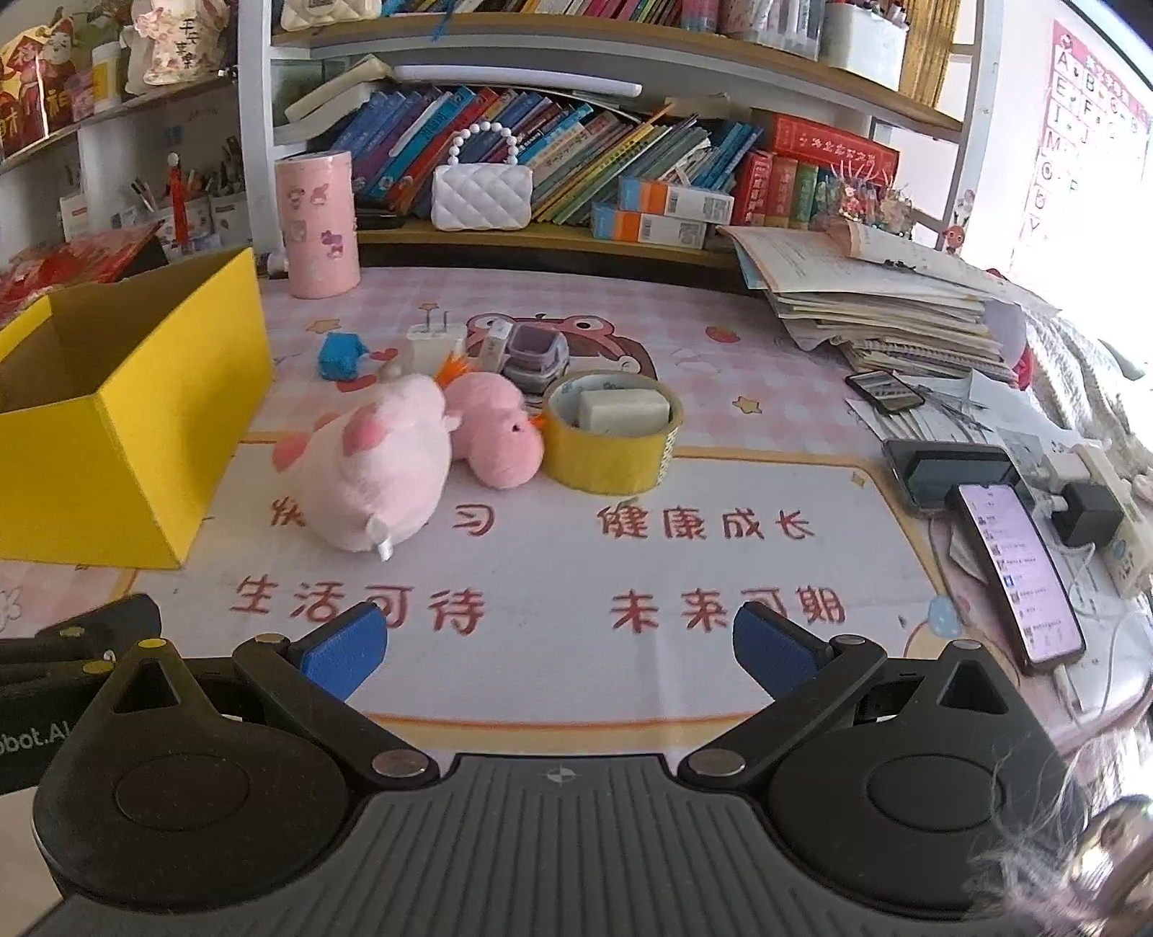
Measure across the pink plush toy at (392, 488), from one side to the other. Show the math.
Real span ~ 6.5 cm
Edges: (350, 412), (416, 530)
Apparent span = sqrt((416 - 350)**2 + (530 - 412)**2) = 135 px
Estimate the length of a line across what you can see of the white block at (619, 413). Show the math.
Real span ~ 5.8 cm
Edges: (578, 413), (669, 413)
Apparent span = 669 - 578 = 91 px
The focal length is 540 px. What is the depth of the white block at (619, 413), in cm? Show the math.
Distance = focal length * real span / apparent span = 540 * 5.8 / 91 = 34.4 cm
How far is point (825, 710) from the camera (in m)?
0.065
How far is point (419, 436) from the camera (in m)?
0.258
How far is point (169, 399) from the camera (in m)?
0.240
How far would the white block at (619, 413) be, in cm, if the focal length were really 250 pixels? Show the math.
Distance = focal length * real span / apparent span = 250 * 5.8 / 91 = 15.9 cm
